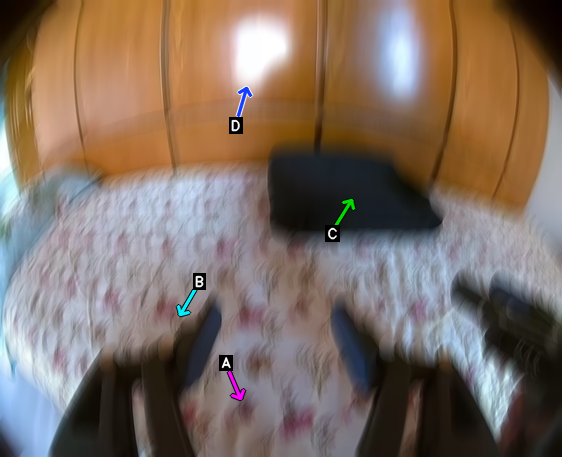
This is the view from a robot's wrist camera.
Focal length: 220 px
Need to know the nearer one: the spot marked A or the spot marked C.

The spot marked A.

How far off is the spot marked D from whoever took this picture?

427 mm.

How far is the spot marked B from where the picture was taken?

219 mm.

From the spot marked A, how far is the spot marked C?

280 mm.

